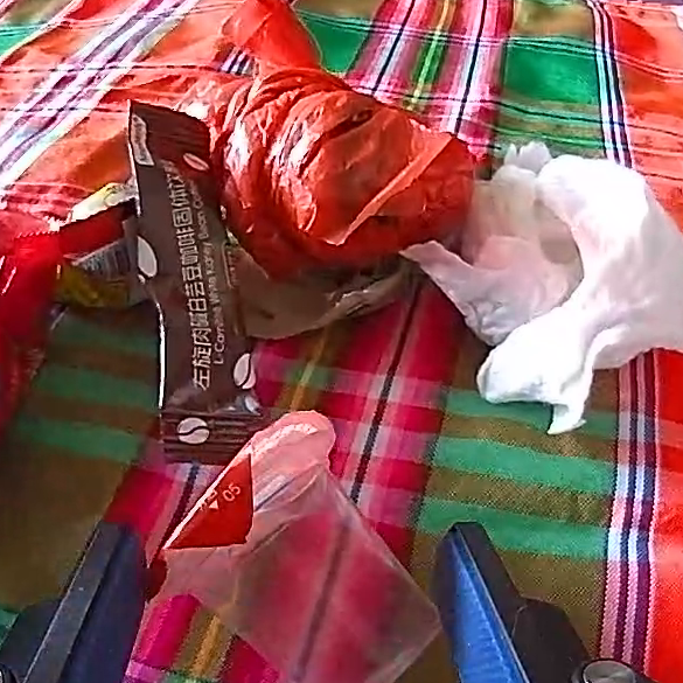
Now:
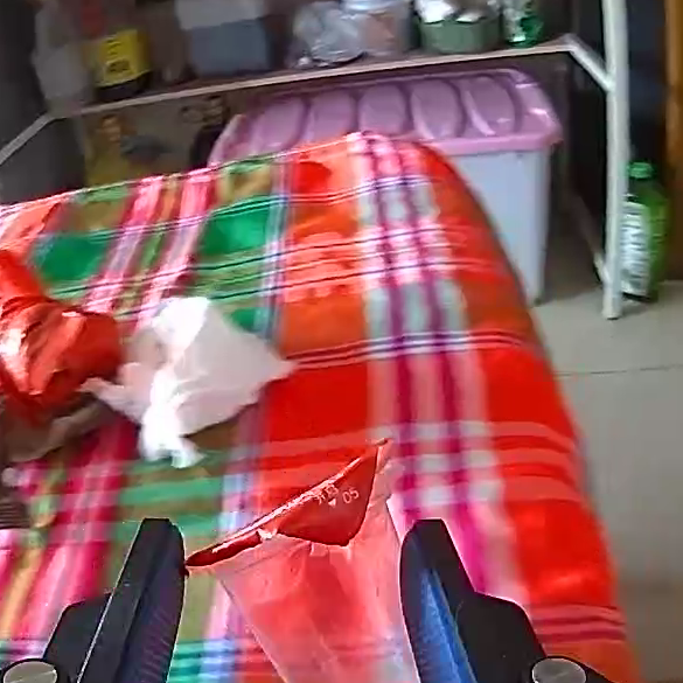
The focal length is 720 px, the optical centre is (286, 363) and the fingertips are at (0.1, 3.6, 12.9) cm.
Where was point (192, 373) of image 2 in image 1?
[636, 295]
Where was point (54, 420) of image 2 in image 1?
[336, 289]
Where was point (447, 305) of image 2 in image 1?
out of view
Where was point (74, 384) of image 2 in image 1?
[394, 240]
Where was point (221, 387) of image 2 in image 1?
[670, 328]
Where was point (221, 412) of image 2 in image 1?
[622, 357]
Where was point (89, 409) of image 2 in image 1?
[388, 282]
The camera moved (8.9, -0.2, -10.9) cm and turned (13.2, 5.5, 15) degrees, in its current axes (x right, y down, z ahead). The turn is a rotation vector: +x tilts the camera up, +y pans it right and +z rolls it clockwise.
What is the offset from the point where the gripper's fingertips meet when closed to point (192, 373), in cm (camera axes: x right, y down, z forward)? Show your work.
Match in image 1: (636, 295)
Lens distortion: large, but it has little effect on this depth
Without the rotation = (636, 295) rotated by (-13.2, -5.5, -15) degrees = (545, 383)
Shift in x = 545 - 192 = 353 px
Pixels from centre = 545 - 286 = 259 px
Depth = (focal length * move right - pixels from centre * move ahead) / shift = (720 * 8.9 - 259 * (-10.9)) / 353 = (6408 - (-2823.1)) / 353 = 9231.1 / 353 = 26.2 cm
Right of the camera = (x - centre x) * depth / focal length = (192 - 286) * 26.2 / 720 = -3.4 cm
Down from the camera = (y - centre y) * depth / focal length = (373 - 363) * 26.2 / 720 = 0.4 cm
Offset = (right, down, depth) - fingertips = (-3.4, 0.4, 26.2) - (0.1, 3.6, 12.9) = (-3.5, -3.2, 13.3) cm
Is that point where the fingertips would close? no
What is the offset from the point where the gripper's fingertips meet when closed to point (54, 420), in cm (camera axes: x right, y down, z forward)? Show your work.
Match in image 1: (336, 289)
Lens distortion: small
Without the rotation = (336, 289) rotated by (-13.2, -5.5, -15) degrees = (268, 452)
Shift in x = 268 - 54 = 214 px
Pixels from centre = 268 - 286 = -18 px
Depth = (focal length * move right - pixels from centre * move ahead) / shift = (720 * 8.9 - (-18) * (-10.9)) / 214 = (6408 - 196.2) / 214 = 6211.8 / 214 = 29.0 cm
Right of the camera: about -9.7 cm
Down from the camera: about 2.4 cm
Offset = (right, down, depth) - fingertips = (-9.7, 2.4, 29.0) - (0.1, 3.6, 12.9) = (-9.8, -1.2, 16.1) cm
Is that point where the fingertips would close? no
